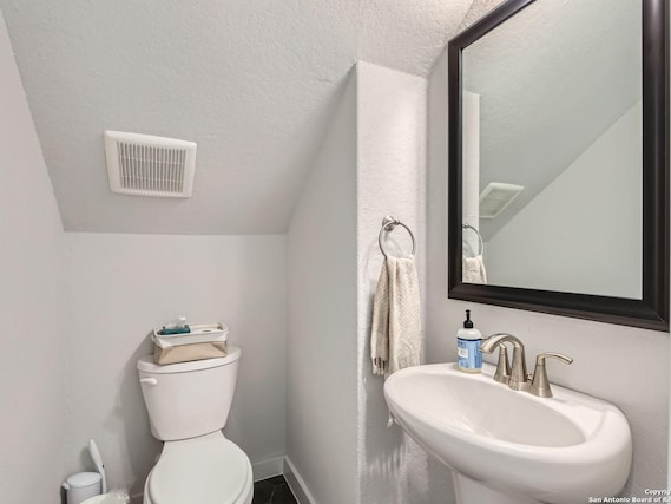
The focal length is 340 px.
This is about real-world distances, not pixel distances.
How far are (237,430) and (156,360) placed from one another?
642 millimetres

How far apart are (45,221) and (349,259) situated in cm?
115

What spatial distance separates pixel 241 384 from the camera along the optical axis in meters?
1.81

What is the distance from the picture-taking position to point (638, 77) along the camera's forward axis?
85cm

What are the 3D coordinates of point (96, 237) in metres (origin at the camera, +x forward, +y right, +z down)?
(1.49, -1.11, -0.06)

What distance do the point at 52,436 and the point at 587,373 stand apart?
1.85 m

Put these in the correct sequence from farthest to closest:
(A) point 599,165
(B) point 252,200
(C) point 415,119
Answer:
(B) point 252,200 > (C) point 415,119 > (A) point 599,165

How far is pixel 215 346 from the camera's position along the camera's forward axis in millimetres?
1557

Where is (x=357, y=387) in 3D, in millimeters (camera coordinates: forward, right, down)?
(1219, 78, 492)

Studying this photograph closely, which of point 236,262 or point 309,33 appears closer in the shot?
point 309,33

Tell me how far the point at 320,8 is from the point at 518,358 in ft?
4.06

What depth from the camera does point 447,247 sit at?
129 centimetres

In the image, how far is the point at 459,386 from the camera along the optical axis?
107 centimetres

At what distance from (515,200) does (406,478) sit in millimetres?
1104

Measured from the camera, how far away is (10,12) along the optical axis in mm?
882

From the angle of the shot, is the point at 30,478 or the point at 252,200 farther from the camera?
the point at 252,200

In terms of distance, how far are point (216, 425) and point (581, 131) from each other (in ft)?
5.90

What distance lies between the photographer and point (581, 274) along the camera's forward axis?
94cm

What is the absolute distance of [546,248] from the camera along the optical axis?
104cm

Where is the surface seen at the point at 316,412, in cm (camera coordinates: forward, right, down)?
(154, -9, 74)

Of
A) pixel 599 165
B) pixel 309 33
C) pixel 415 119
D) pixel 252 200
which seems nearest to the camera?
pixel 599 165

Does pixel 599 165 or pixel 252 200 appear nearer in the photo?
pixel 599 165

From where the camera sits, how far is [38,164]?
114cm
